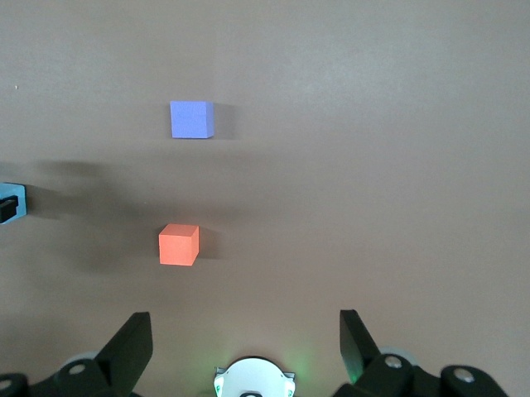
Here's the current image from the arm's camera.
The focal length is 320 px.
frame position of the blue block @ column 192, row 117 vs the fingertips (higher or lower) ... higher
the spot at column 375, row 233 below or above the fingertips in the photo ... above
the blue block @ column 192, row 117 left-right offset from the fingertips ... left 109 millimeters
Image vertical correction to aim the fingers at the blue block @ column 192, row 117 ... up
